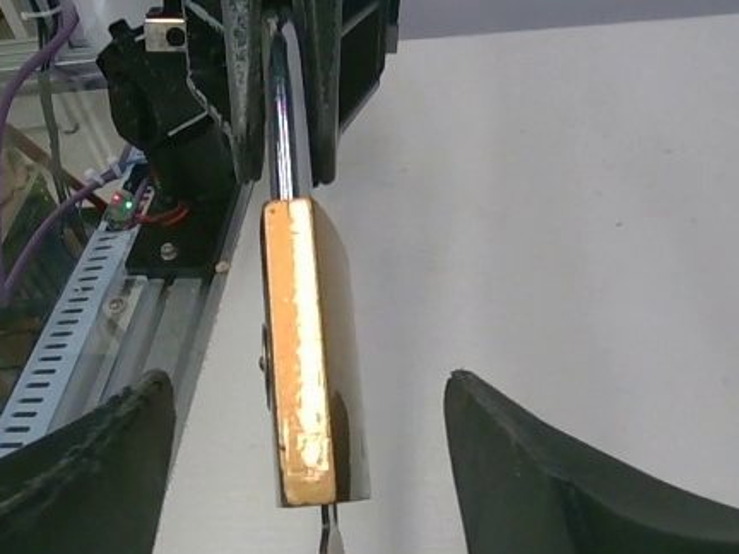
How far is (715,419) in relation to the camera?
14.25 inches

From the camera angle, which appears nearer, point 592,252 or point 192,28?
point 192,28

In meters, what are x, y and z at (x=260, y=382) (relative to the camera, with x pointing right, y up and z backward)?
(-0.067, -0.065, -0.405)

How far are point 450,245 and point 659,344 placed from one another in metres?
0.149

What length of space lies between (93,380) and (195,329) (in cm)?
7.5

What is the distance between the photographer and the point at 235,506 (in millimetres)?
348

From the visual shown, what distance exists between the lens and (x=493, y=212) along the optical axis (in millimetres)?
494

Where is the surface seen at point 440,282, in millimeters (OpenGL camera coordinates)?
(47, -4, -450)

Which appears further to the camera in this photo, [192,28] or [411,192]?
[411,192]

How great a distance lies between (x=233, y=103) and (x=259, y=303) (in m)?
0.319

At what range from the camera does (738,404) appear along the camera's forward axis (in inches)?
14.44

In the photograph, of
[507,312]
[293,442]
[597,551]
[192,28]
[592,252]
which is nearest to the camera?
[597,551]

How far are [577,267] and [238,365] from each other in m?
0.230

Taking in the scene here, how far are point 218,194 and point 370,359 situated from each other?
0.205 meters

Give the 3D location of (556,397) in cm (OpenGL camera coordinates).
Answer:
(10.4, -6.8, -37.9)

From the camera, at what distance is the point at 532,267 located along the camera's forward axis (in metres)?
0.453

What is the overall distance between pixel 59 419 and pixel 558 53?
21.00 inches

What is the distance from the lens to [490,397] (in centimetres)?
12.2

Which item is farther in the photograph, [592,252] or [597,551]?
[592,252]

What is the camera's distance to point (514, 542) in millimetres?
94

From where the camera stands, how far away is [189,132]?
0.482 meters

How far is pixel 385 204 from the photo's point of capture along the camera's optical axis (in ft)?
1.688

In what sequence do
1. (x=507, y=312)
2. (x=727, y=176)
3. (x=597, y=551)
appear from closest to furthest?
(x=597, y=551), (x=507, y=312), (x=727, y=176)
